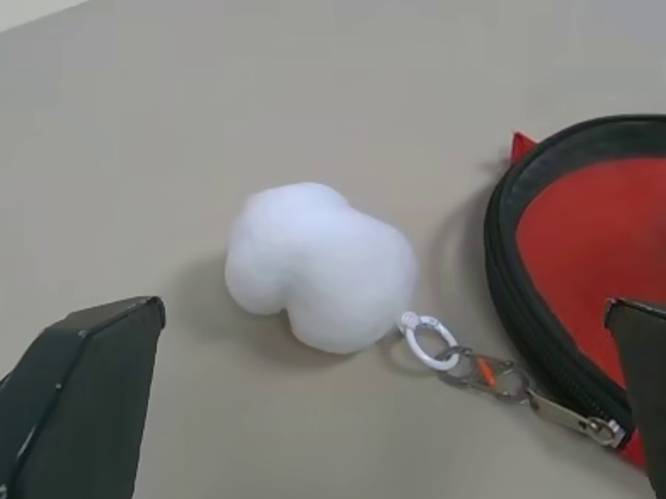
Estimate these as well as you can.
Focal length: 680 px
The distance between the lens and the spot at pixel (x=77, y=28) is 41 centimetres.
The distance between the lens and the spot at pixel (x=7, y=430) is 6 centimetres.
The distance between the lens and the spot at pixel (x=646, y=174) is 28 centimetres.
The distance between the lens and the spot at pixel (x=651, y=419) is 9 centimetres.
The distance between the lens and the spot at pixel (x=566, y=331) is 22 centimetres.
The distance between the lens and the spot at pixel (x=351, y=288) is 21 centimetres.
